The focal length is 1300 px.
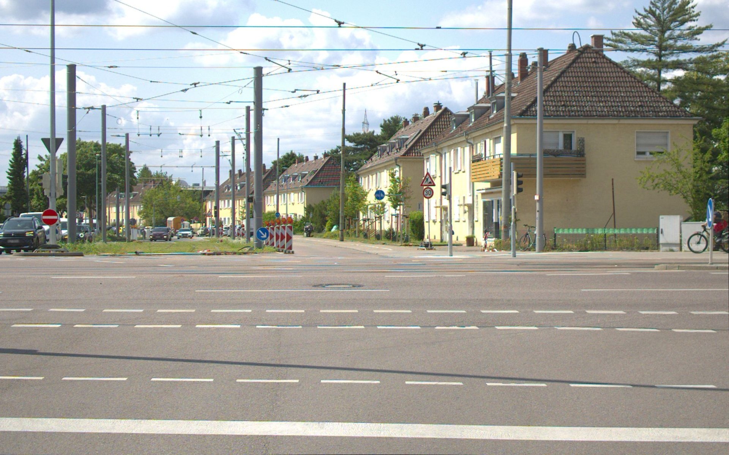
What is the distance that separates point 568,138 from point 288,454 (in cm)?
5651

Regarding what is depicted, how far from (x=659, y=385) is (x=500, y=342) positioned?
2.99 m

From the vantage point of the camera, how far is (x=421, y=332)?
1489cm

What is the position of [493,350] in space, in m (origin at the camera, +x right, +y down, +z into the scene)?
(1.35, 1.31, 13.39)

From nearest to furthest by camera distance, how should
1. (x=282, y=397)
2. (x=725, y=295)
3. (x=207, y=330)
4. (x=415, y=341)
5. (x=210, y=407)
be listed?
(x=210, y=407)
(x=282, y=397)
(x=415, y=341)
(x=207, y=330)
(x=725, y=295)

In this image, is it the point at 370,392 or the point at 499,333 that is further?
the point at 499,333

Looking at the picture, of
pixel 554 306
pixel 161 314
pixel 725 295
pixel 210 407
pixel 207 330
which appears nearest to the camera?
pixel 210 407

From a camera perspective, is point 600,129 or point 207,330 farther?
point 600,129

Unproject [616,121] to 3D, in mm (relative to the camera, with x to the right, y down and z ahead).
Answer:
(12387, -4909, 63229)

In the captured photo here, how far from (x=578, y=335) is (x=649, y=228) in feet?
123

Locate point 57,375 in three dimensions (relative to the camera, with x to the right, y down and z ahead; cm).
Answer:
(-260, 130, 1113)

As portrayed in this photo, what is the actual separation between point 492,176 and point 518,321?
5051cm

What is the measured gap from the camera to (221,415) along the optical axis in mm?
9273

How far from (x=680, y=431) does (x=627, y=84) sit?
57.3m

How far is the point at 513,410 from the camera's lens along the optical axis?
9876 mm

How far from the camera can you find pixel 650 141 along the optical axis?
6366cm

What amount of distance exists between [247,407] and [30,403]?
160 centimetres

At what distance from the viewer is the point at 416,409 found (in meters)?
9.86

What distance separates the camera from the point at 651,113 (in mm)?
63533

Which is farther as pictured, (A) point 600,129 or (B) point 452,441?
(A) point 600,129

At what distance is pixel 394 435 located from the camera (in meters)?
8.66

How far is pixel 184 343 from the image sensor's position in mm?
13716

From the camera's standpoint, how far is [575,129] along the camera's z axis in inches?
2489
